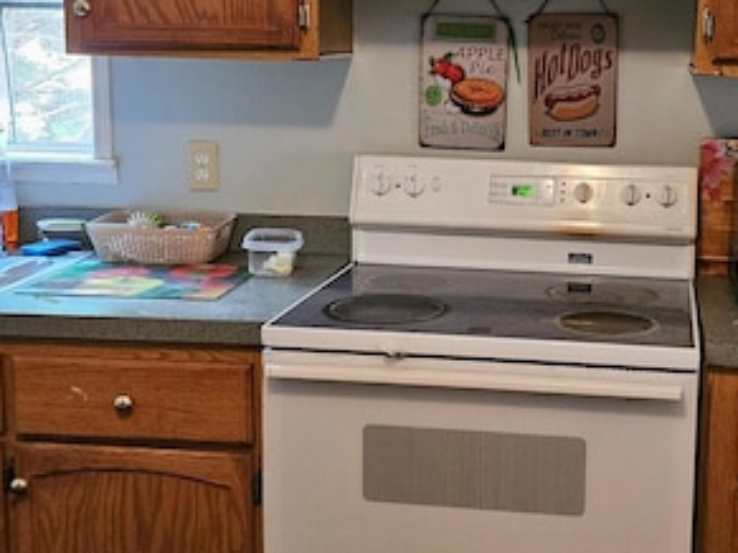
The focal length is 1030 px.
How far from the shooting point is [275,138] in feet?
8.43

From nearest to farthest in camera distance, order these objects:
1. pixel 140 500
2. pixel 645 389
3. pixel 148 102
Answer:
1. pixel 645 389
2. pixel 140 500
3. pixel 148 102

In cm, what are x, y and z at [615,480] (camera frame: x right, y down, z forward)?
(43, 36, 180)

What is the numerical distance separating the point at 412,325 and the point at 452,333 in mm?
90

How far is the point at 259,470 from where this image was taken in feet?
6.64

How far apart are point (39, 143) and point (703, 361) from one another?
5.99ft

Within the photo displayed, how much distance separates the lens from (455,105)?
243cm

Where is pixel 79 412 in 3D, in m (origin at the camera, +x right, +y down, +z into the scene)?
(-0.54, 0.25, 2.08)

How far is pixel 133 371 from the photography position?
204cm

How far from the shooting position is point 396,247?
2379 millimetres

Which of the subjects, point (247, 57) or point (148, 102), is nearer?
point (247, 57)

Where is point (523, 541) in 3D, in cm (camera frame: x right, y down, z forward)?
(28, 47, 186)

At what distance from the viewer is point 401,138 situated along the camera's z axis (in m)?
2.49

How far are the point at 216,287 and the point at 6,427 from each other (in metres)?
0.47

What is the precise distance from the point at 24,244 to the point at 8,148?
28cm

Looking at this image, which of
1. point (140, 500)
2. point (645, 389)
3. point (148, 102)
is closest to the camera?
point (645, 389)

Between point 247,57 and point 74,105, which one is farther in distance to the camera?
point 74,105

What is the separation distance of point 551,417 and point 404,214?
28.0 inches

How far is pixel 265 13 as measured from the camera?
2171mm

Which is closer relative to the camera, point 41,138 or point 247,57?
point 247,57

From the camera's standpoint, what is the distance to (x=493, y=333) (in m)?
1.84

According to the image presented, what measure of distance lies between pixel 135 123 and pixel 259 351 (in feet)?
3.02

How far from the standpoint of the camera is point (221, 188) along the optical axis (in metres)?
2.63
